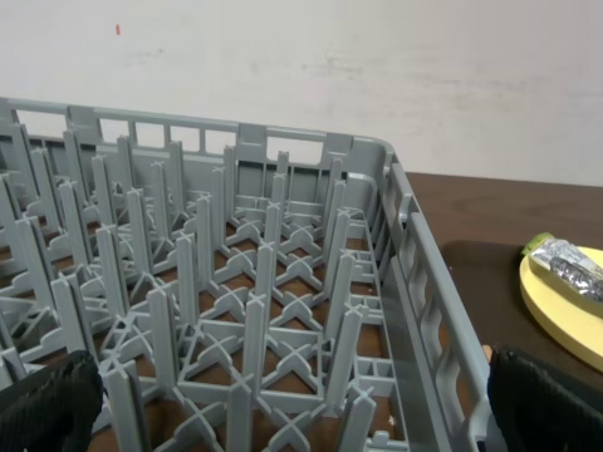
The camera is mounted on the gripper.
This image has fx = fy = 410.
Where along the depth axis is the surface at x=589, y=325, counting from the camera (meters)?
0.362 m

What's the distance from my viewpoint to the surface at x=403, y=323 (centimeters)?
28.3 cm

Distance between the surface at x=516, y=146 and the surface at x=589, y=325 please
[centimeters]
34.0 cm

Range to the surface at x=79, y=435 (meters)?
0.084 m

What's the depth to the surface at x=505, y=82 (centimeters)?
57.2 cm

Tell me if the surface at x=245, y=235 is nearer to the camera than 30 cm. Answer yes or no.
no

